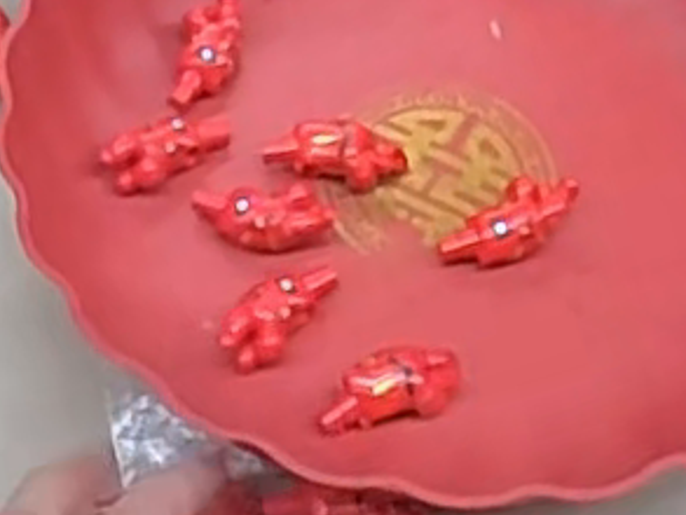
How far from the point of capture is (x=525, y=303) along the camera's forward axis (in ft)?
1.350

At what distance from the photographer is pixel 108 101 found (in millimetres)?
433

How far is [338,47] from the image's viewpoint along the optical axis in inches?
18.14

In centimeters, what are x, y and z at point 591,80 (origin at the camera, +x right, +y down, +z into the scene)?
(7.8, -5.6, 44.7)

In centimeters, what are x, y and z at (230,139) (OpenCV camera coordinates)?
(-3.5, -3.7, 43.4)

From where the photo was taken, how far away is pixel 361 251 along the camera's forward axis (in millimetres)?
415

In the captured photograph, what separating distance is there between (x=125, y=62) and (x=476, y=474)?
6.66 inches

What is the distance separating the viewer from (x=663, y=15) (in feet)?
1.476

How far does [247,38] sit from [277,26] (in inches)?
0.45

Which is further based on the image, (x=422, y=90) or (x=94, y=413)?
(x=422, y=90)

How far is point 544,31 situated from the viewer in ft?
1.504

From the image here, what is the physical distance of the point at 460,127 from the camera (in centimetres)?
44.0

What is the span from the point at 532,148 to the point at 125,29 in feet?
0.436

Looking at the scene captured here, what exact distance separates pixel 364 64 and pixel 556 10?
0.213ft

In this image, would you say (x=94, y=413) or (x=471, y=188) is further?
(x=471, y=188)

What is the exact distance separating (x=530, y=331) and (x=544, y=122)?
7.3 cm

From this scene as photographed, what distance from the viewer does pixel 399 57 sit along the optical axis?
46.0 centimetres

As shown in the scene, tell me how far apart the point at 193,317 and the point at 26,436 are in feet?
0.184

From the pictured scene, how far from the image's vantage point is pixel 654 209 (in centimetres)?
42.3

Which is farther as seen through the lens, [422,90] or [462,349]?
[422,90]

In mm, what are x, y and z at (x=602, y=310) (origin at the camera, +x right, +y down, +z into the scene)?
(74, 15, 409)
